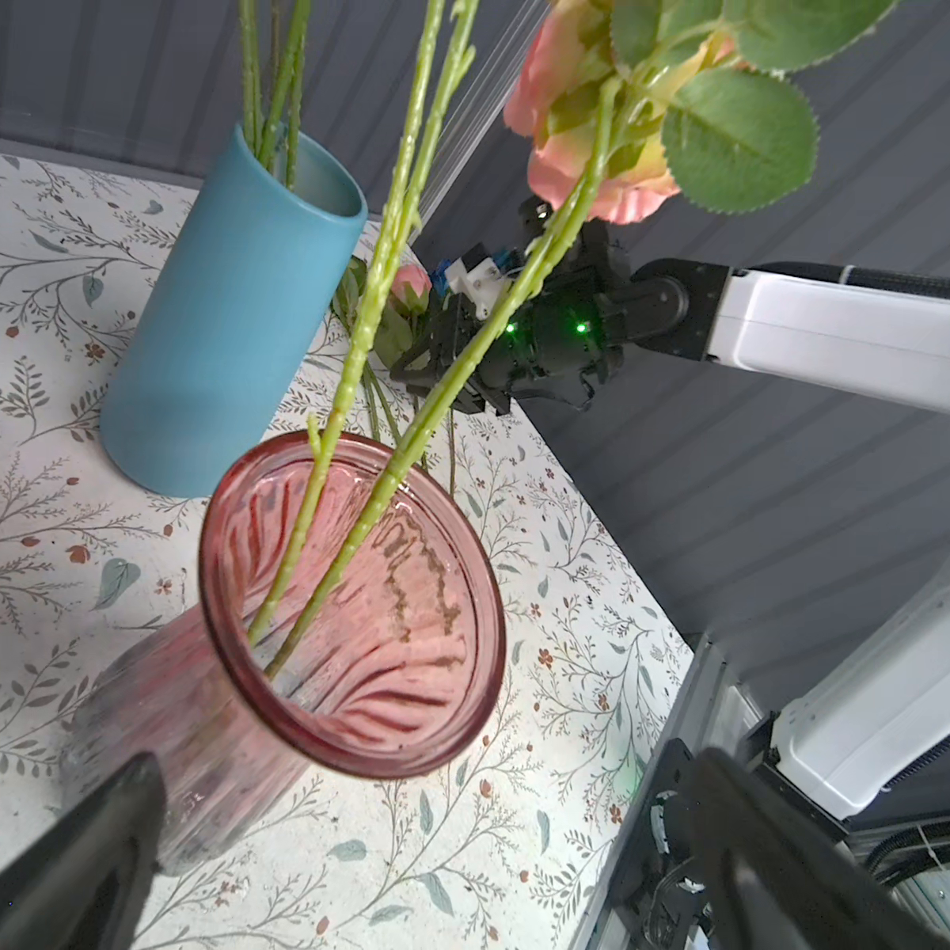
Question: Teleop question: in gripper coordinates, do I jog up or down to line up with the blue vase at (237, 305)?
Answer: up

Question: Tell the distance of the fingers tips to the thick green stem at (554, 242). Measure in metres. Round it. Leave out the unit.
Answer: 0.14

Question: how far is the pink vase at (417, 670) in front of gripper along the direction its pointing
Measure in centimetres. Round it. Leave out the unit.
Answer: 7

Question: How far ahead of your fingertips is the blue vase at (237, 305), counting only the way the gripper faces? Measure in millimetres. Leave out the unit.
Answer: 212

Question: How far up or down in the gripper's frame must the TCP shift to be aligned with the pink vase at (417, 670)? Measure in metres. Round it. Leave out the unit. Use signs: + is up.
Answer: -0.05

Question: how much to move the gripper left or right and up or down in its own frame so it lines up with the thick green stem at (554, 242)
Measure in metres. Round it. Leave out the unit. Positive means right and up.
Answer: 0.04, 0.07

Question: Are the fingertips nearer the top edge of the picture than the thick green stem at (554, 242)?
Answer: no

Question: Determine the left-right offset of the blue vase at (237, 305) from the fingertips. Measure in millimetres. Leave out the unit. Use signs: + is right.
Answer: -94

